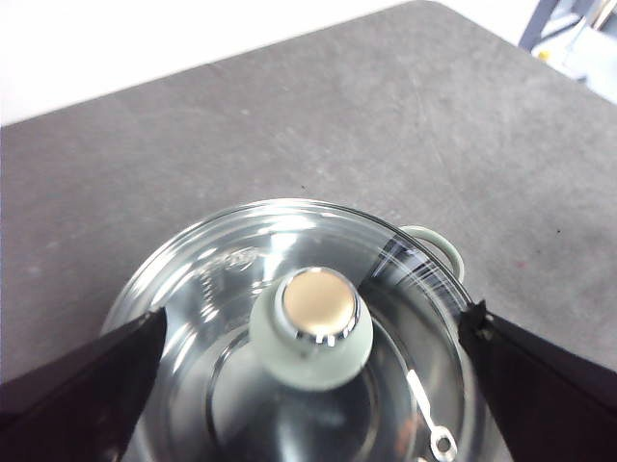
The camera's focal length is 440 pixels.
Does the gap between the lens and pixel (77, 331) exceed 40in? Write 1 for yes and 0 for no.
0

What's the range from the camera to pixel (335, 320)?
Approximately 23.1cm

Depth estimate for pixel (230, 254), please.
Approximately 31.2cm

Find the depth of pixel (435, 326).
Approximately 31.1cm

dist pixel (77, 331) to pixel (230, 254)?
Approximately 20.0cm

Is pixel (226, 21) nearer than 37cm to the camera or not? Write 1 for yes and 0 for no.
0

